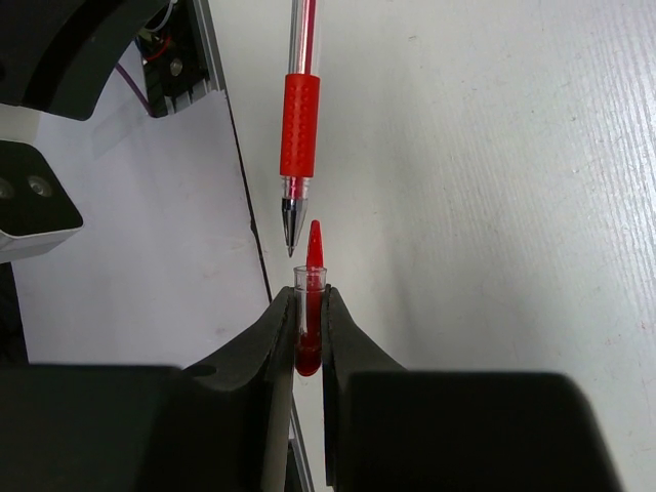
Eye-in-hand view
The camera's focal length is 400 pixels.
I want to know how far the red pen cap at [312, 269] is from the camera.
0.127 m
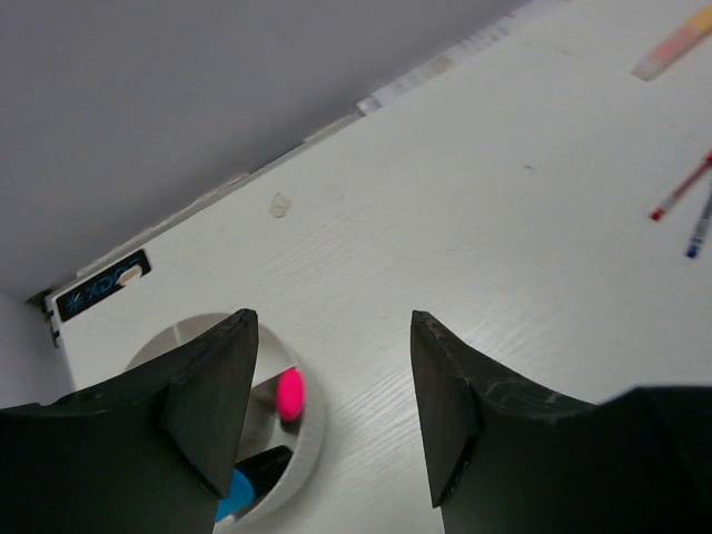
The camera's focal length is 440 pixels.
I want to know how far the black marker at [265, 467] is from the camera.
0.290 m
